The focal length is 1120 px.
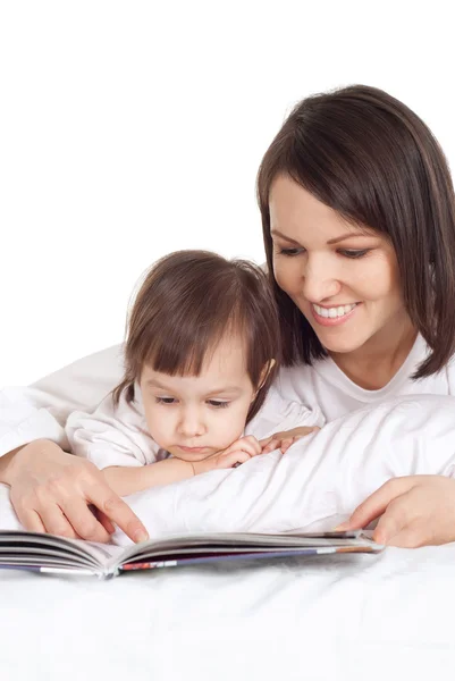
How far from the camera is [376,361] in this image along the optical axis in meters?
2.86

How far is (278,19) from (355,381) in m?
2.10

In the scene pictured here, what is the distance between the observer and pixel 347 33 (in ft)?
14.2

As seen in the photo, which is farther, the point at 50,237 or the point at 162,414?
the point at 50,237

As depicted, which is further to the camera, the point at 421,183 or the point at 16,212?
the point at 16,212

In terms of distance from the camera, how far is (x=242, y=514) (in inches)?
82.5

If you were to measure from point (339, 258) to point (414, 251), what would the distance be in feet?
0.56

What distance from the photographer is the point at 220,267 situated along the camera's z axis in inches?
98.9

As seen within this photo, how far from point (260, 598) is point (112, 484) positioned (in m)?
0.81

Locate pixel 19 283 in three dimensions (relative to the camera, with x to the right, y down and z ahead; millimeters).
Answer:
(-833, -230, 4484)

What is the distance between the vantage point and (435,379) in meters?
2.76

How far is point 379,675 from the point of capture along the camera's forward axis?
5.28 ft

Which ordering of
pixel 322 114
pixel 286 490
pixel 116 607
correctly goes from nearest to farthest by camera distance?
pixel 116 607, pixel 286 490, pixel 322 114

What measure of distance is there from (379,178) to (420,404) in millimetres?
500

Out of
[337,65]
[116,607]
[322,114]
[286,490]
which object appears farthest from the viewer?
[337,65]

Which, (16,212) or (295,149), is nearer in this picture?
(295,149)

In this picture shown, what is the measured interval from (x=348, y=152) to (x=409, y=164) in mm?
145

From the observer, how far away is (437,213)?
98.3 inches

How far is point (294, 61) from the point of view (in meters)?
4.52

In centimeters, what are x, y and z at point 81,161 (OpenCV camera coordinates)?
(-60, -73, 458)

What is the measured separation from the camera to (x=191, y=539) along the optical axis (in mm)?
1638

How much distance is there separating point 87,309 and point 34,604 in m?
2.90

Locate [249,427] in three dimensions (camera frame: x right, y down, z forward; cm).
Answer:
(5, 21, 265)
